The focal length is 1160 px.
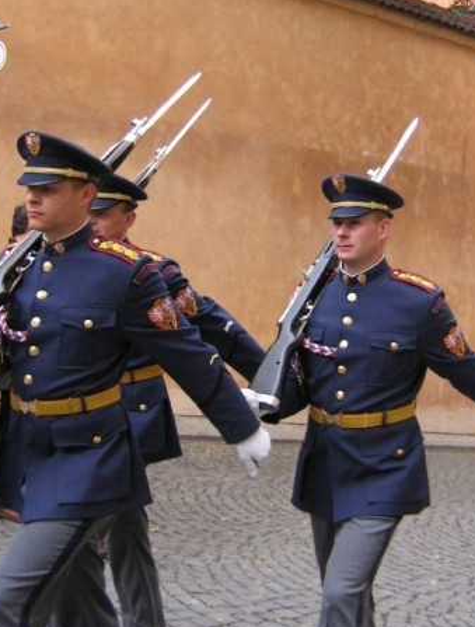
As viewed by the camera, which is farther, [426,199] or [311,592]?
[426,199]

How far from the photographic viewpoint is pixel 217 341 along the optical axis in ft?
16.3

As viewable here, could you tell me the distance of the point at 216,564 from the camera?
21.8 ft

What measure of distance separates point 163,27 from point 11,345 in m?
10.4

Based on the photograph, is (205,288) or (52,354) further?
(205,288)

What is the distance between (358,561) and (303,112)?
12043 mm

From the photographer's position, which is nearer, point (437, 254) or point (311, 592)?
point (311, 592)

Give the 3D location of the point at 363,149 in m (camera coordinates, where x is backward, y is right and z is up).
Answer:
(-16.34, 1.78, 2.32)

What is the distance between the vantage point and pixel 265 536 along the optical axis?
762 centimetres

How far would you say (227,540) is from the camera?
7.35m

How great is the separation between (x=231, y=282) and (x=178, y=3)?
3.51 meters

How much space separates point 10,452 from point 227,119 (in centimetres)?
1089

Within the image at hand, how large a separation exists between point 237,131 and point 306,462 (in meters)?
10.6

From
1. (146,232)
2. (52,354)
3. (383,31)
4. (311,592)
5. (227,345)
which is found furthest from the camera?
(383,31)

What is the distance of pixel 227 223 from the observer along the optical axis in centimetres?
1457

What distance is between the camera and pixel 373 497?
4061 mm

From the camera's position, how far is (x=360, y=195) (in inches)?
171

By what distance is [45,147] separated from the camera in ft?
12.1

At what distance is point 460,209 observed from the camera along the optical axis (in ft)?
59.7

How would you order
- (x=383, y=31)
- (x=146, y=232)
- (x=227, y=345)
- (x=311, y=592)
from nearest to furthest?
(x=227, y=345)
(x=311, y=592)
(x=146, y=232)
(x=383, y=31)

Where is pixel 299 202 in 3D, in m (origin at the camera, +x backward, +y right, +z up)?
(-15.45, 0.82, 1.48)

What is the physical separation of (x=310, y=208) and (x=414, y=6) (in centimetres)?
356

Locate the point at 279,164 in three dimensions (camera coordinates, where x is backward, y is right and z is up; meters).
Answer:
(-15.12, 0.55, 1.94)
